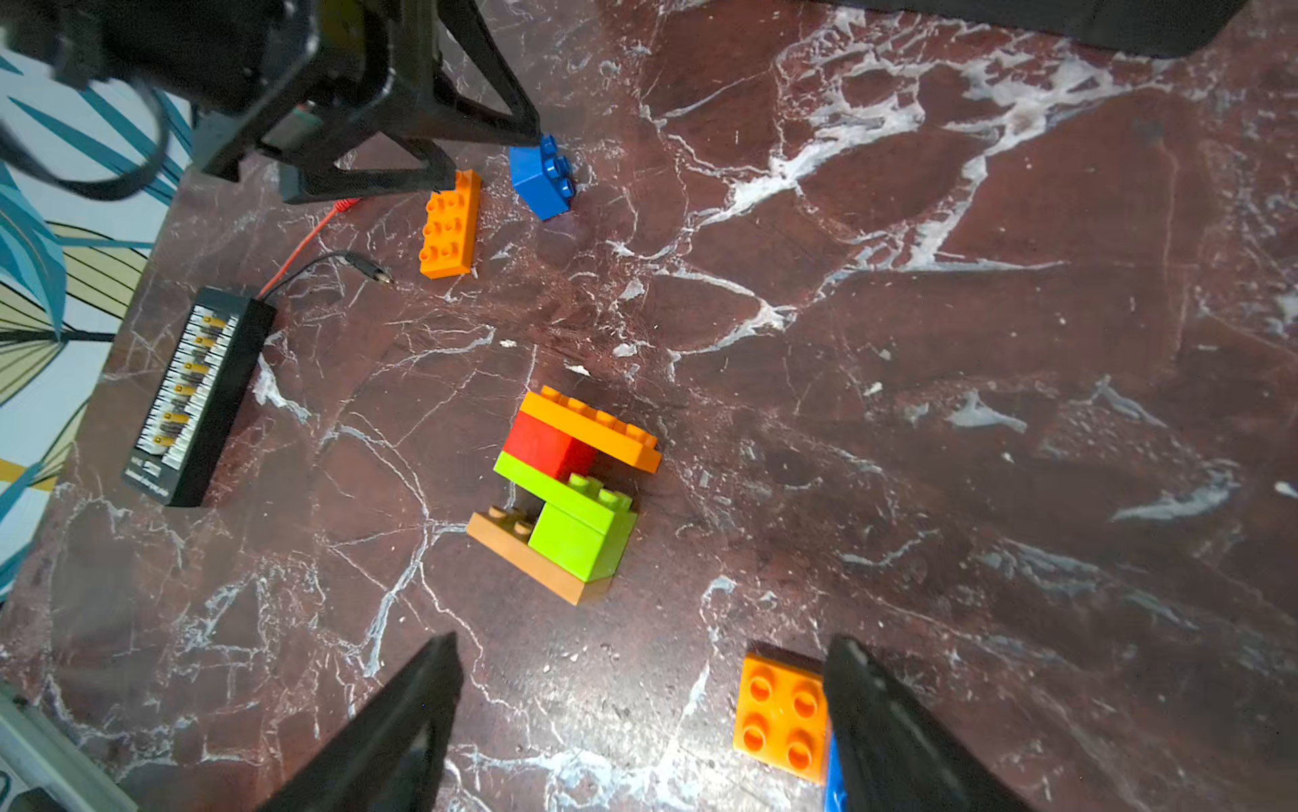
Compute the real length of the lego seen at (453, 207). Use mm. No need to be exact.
~64 millimeters.

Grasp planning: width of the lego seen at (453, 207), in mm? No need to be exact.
~31 millimeters.

